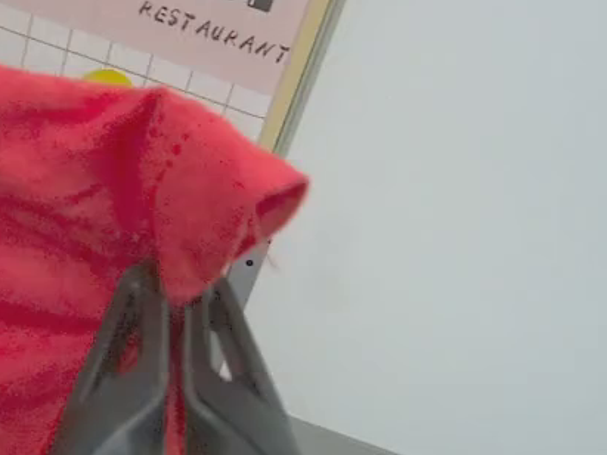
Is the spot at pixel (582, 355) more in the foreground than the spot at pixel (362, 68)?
Nope
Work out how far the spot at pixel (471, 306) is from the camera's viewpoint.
About 43.7 in
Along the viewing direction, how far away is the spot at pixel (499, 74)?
About 38.5 in
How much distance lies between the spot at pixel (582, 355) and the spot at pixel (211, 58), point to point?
About 27.1 in
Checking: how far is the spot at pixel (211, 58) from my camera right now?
About 32.7 in
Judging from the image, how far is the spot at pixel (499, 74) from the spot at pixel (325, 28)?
About 9.8 in
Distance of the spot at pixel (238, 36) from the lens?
About 32.4 in
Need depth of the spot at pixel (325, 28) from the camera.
About 33.8 in
